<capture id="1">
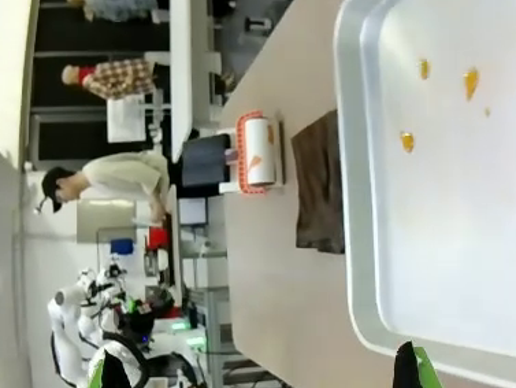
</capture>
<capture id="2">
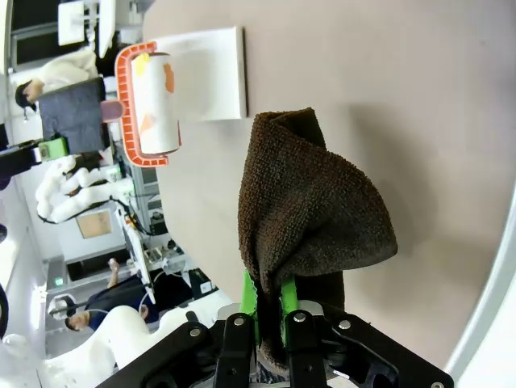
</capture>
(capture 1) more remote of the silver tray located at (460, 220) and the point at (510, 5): the silver tray located at (460, 220)
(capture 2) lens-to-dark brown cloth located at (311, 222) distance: 0.12m
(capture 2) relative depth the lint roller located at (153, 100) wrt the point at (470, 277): 0.12m
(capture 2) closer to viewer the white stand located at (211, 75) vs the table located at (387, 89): the table
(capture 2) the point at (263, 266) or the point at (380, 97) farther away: the point at (380, 97)
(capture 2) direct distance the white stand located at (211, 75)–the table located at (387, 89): 0.21m
